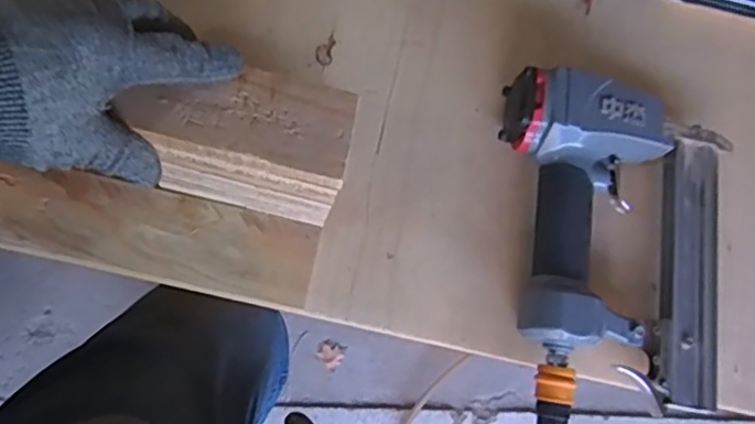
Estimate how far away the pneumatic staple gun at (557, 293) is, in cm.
45.8
